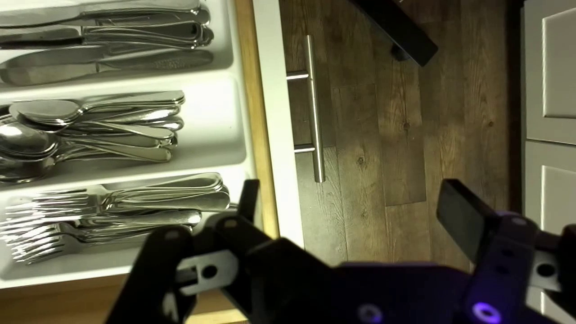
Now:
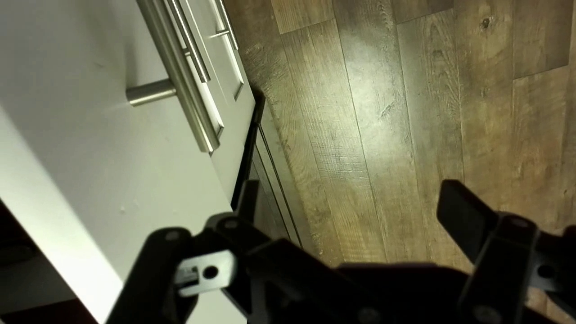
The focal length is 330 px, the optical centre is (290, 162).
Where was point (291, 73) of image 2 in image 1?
hidden
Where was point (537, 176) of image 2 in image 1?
hidden
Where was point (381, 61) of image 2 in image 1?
hidden
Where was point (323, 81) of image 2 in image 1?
hidden
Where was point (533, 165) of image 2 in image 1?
hidden
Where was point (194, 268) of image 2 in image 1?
on the gripper
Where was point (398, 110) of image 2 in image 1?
hidden
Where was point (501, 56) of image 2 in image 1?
[374, 186]
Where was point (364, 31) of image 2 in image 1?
hidden
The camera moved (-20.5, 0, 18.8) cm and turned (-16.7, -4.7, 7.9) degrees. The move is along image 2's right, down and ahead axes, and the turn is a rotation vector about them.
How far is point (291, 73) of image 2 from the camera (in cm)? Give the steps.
Same point in image 1: hidden, so can't triangulate
Depth ≈ 90.2 cm
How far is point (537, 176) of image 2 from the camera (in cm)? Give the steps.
Same point in image 1: hidden, so can't triangulate
Depth ≈ 108.4 cm
